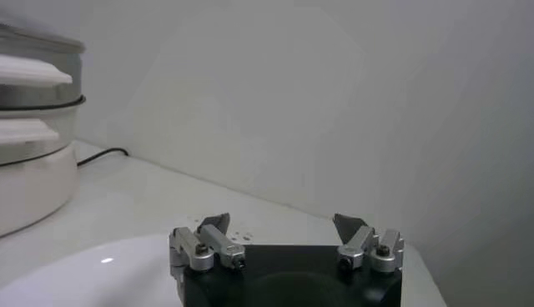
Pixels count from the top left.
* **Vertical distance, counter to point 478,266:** 0 mm
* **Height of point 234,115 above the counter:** 153 mm
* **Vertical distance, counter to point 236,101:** 181 mm
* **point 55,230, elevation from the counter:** 0 mm
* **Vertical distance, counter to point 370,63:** 294 mm
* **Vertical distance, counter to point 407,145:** 179 mm
